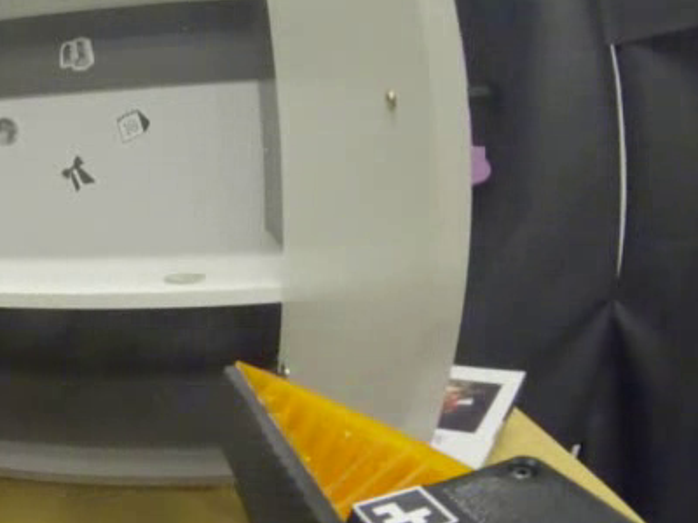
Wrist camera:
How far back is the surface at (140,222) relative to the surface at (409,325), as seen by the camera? 48.2 centimeters
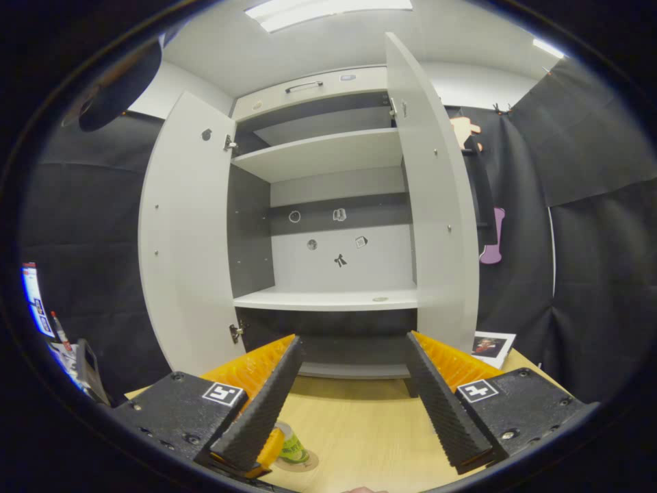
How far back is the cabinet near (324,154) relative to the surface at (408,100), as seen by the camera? 30.6 centimeters
